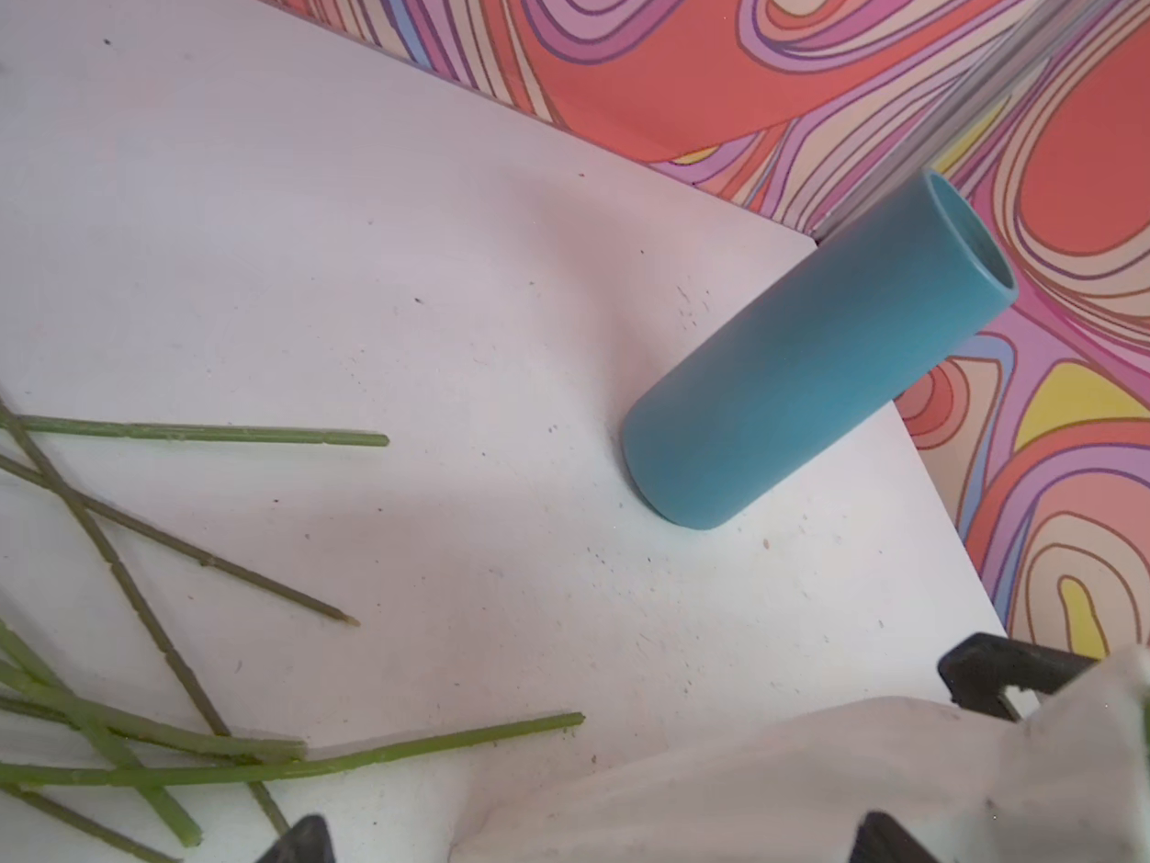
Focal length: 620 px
(1) Could you tell me the width of the blue cylindrical pot, in mm?
Solution: ~81 mm
